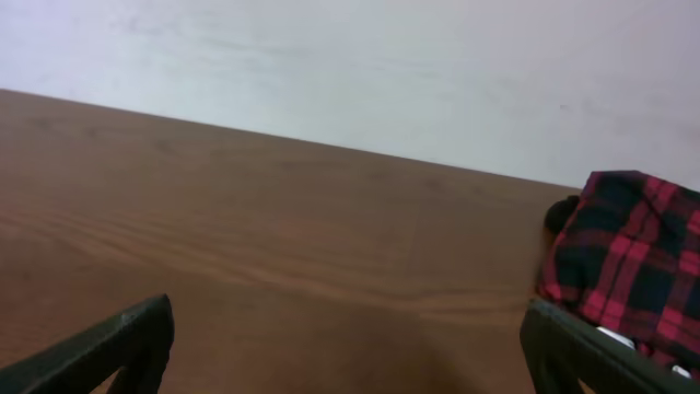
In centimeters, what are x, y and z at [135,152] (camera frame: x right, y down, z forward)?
(-30.3, -6.1, 50.5)

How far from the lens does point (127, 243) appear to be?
347 mm

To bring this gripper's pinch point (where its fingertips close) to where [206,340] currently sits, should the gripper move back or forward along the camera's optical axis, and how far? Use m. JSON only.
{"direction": "forward", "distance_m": 0.175}

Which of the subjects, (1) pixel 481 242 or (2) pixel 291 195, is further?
(2) pixel 291 195

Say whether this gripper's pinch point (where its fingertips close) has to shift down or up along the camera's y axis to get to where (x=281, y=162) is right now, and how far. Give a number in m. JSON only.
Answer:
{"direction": "up", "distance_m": 0.084}

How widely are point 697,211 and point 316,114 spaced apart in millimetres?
502

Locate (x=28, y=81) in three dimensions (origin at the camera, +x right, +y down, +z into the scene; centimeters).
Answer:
(-57.4, -20.6, 63.6)

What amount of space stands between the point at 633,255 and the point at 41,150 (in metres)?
0.710

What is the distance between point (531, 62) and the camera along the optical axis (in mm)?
515

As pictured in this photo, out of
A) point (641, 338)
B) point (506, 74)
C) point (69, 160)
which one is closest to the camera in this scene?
point (641, 338)

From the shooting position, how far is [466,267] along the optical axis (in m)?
0.387

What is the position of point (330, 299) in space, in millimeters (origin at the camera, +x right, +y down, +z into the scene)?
(-14, 94, 323)

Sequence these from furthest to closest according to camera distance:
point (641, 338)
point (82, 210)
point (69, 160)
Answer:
point (69, 160)
point (82, 210)
point (641, 338)

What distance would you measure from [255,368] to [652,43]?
24.95 inches

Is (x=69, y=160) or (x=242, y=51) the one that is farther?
(x=242, y=51)

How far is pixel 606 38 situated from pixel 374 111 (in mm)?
338

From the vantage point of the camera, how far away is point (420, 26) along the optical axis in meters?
0.511

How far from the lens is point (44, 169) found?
43.8cm

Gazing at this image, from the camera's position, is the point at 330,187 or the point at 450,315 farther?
the point at 330,187

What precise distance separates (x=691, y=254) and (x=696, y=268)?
0.023 metres

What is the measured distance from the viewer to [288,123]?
2.004ft

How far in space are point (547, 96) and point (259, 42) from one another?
449 millimetres

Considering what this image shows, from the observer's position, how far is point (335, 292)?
0.330 m

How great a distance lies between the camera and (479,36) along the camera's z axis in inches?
19.98

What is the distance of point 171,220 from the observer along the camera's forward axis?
0.388m

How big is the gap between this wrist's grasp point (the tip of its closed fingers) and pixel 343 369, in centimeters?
19.6

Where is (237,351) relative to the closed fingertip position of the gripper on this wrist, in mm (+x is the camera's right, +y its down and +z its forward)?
(-82, 83, 171)
